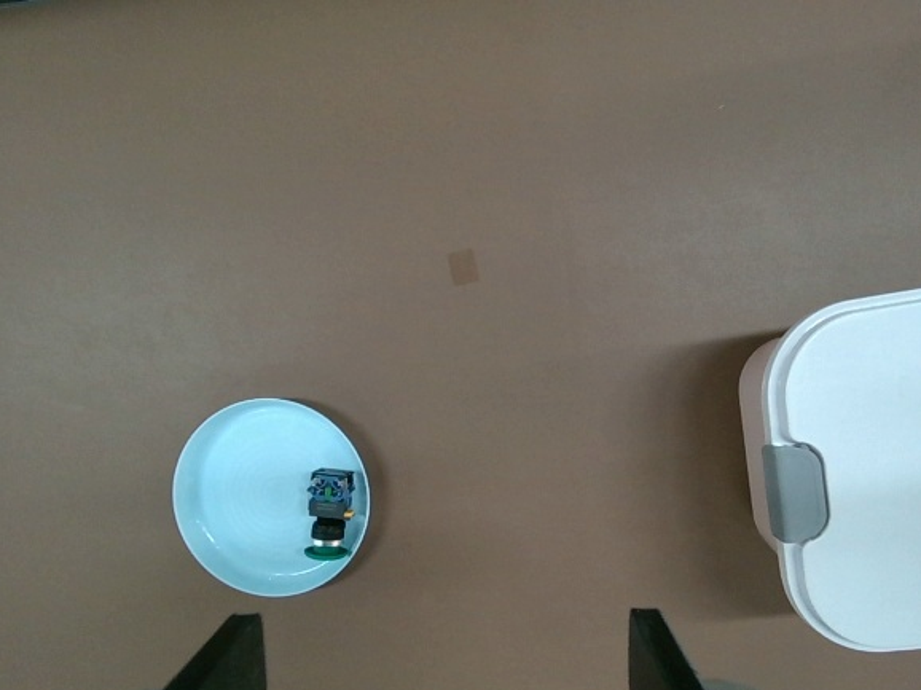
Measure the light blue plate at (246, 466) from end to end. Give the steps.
Actual span ≈ 18.3 cm
Endpoints: (270, 399), (270, 595)
Span in the image = 595 - 399 = 196 px
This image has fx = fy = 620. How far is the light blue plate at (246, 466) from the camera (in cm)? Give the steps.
Distance = focal length · actual span / span in the image = 620 · 18.3 / 196 = 57.9 cm
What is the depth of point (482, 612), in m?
0.578
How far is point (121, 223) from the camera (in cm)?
57.2
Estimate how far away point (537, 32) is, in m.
0.538
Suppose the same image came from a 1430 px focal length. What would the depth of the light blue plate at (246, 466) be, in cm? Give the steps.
Distance = focal length · actual span / span in the image = 1430 · 18.3 / 196 = 133.5 cm
